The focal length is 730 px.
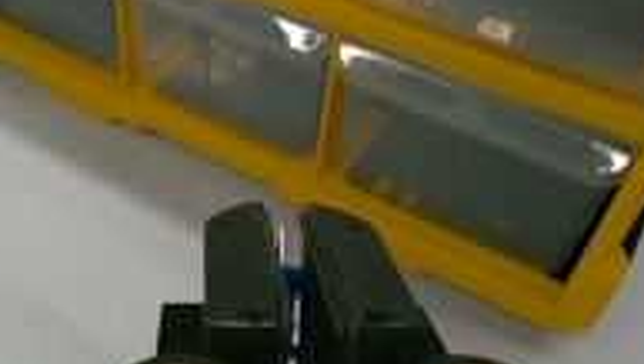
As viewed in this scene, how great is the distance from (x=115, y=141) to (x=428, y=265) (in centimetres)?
18.4

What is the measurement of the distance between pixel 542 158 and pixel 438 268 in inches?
3.11

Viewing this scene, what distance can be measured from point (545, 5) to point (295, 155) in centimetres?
14.4

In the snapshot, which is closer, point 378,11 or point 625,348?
point 378,11

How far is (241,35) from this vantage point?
318 millimetres

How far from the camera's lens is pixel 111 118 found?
0.40 metres

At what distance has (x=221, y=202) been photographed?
37.3 cm

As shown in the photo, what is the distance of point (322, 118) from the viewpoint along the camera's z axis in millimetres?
333

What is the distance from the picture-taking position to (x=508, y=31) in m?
0.27

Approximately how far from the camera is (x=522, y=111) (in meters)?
0.28

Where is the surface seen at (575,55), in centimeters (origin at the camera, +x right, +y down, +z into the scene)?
(8.4, -4.2, 26.1)

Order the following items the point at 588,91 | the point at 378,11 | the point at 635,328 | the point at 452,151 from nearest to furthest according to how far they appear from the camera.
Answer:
the point at 588,91 → the point at 378,11 → the point at 452,151 → the point at 635,328

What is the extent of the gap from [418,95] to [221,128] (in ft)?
0.40

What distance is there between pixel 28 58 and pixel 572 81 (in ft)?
0.98

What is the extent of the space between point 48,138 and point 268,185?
13.0 cm

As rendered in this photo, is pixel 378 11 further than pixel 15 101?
No

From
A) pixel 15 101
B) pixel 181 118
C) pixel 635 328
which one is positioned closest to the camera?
pixel 635 328

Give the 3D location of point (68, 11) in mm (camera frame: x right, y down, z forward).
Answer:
(-141, -94, 391)

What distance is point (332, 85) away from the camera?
0.32 m

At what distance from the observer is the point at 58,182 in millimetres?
370

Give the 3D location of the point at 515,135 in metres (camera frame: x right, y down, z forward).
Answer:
(0.070, -0.017, 0.280)

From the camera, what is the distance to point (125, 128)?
40.6 cm

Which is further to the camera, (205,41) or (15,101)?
(15,101)
